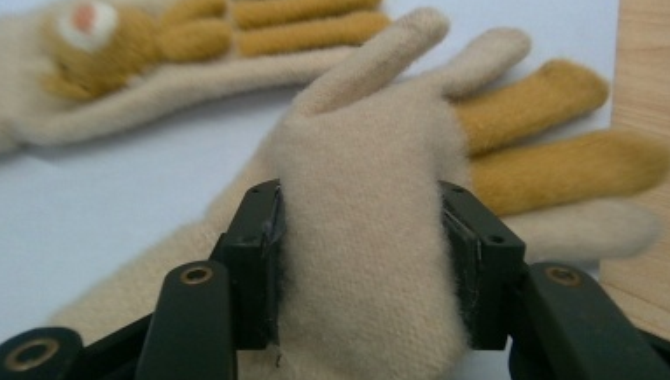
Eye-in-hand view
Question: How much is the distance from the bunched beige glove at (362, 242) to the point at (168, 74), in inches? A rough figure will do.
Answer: A straight line from the bunched beige glove at (362, 242) to the point at (168, 74) would be 4in long.

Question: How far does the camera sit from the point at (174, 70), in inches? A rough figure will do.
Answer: The point at (174, 70) sits 5in from the camera.

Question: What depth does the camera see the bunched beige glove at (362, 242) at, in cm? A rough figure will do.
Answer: The z-distance from the camera to the bunched beige glove at (362, 242) is 8cm.

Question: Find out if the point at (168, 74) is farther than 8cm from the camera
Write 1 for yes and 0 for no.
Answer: 1

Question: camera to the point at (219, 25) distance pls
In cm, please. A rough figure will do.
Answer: From the lens, the point at (219, 25) is about 14cm away.

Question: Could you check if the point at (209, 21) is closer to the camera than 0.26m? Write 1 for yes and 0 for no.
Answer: 1

